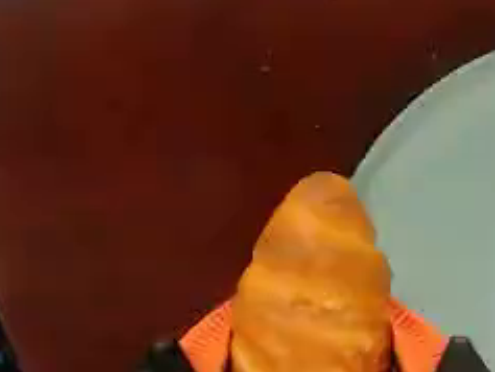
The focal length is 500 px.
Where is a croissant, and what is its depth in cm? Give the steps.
Location: (312, 335)
Endpoints: (230, 346), (386, 362)
Apparent size = √((386 − 230)² + (362 − 346)²) = 157 px
True size ≈ 5.1 cm
Depth = focal length × true size / apparent size = 500 × 5.1 / 157 = 16.2 cm
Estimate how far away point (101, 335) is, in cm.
27.5
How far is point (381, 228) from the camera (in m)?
0.264
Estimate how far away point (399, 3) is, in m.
0.250
